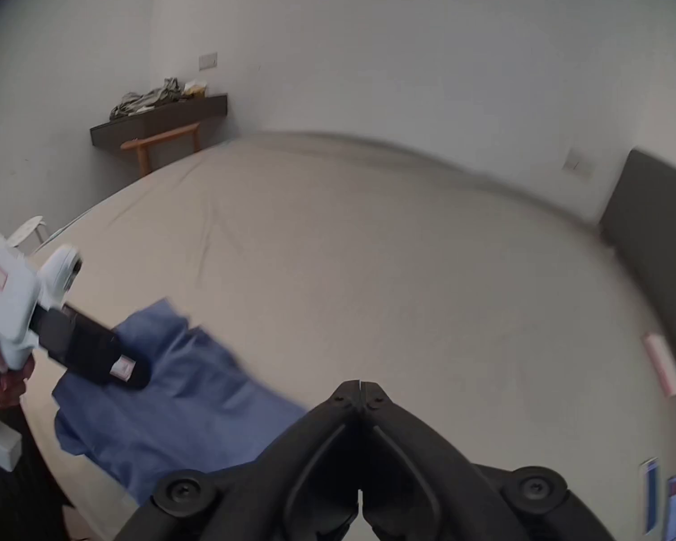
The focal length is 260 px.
For the surface at column 143, row 188 and the surface at column 405, row 111, whose distance to the camera is larger? Answer in JSON.
=> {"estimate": "surface at column 405, row 111"}
Say the depth of the surface at column 542, row 459. Give it in centimetres. Answer in JSON.
=> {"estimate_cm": 19.0}
camera to the surface at column 257, row 352 distance pls
Give it in centimetres. Answer in JSON.
=> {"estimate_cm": 30.4}
